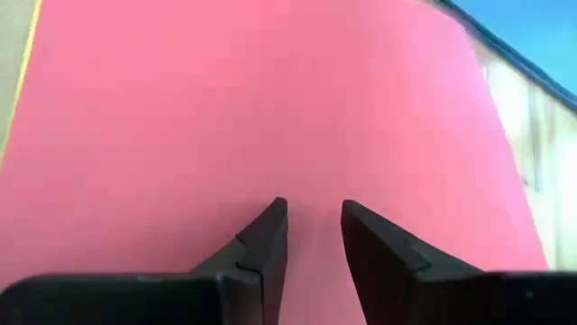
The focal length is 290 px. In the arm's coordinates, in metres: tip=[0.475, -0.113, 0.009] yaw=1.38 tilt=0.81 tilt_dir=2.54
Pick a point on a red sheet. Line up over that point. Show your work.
Red sheet: pixel (207, 106)
Going straight down, the gripper lands at: (315, 217)
Error right in the picture ≈ -0.044 m
Error up in the picture ≈ 0.035 m
Picture right, in the arm's axes = (cos(yaw), sin(yaw)) = (cos(1.38), sin(1.38)) = (0.190, 0.982)
Picture up, in the arm's axes = (-sin(yaw), cos(yaw)) = (-0.982, 0.190)
Move = error right · picture right + error up · picture up = -0.044 · (0.190, 0.982) + 0.035 · (-0.982, 0.190) = (-0.043, -0.037) m
New position = tip + move = (0.475, -0.113) + (-0.043, -0.037) = (0.432, -0.150) m
Distance to move = √((-0.043)² + (-0.037)²) = 0.057 m
Lined up to begin with (within 0.02 m)? 0.057 ≥ 0.02, so no
